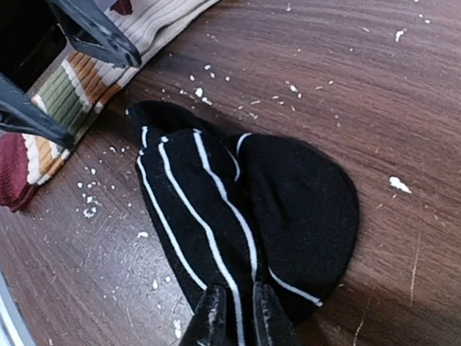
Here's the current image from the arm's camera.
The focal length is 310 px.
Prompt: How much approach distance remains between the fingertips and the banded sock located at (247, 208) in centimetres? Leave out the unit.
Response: 1.8

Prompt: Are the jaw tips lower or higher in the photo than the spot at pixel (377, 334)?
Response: Higher.

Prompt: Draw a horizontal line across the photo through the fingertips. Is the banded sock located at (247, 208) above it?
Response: Yes.

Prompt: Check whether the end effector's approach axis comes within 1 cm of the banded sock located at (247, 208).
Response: No.

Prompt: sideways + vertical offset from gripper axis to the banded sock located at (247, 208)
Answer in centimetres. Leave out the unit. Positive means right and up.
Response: 0.2, 2.5

